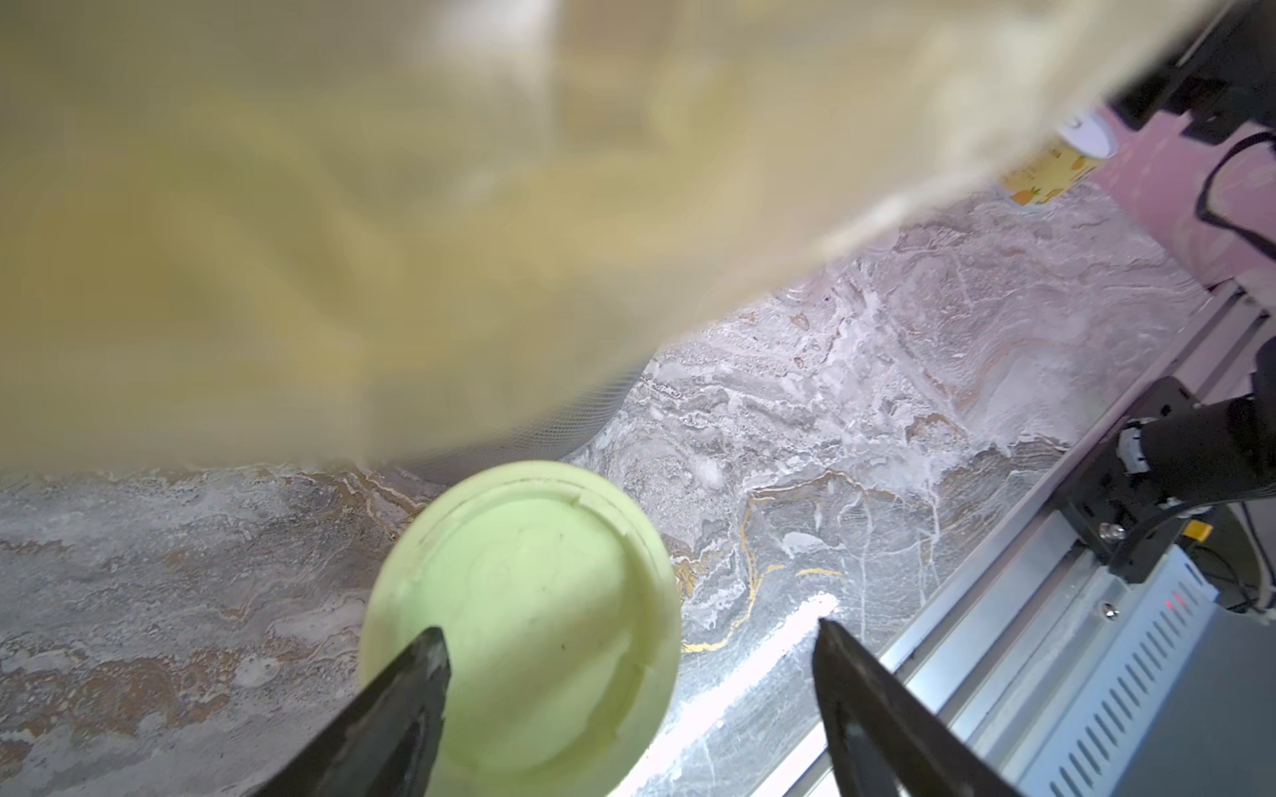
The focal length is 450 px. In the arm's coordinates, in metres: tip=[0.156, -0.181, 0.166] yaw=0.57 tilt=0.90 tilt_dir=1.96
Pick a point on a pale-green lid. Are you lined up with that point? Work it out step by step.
Pale-green lid: at (537, 586)
Going straight down, the gripper lands at: (605, 633)
Offset right in the image ~ -0.020 m
Offset up in the image ~ 0.012 m
Image right, in the arm's axes = (cos(yaw), sin(yaw)) = (cos(0.57), sin(0.57)) = (0.842, 0.540)
Image up, in the arm's axes = (-sin(yaw), cos(yaw)) = (-0.540, 0.842)
Move = offset right * image right + offset up * image up = -0.020 * (0.842, 0.540) + 0.012 * (-0.540, 0.842) = (-0.023, -0.001) m
Target = tip + move = (0.156, -0.181) + (-0.023, -0.001) = (0.133, -0.182) m
Distance to move = sqrt((-0.023)**2 + (-0.001)**2) = 0.023 m
Lined up (within 0.02 m)? 0.023 >= 0.02, so no
